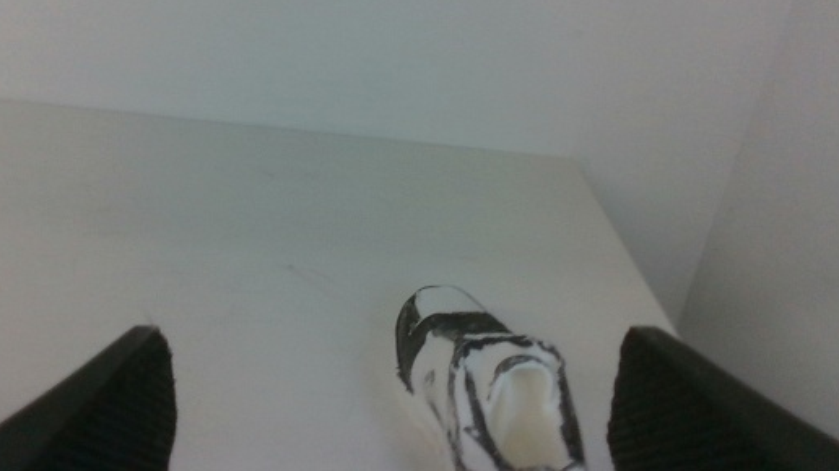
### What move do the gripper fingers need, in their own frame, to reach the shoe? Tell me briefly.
That's 0.041 m to the right, 0.091 m down and 0.130 m forward.

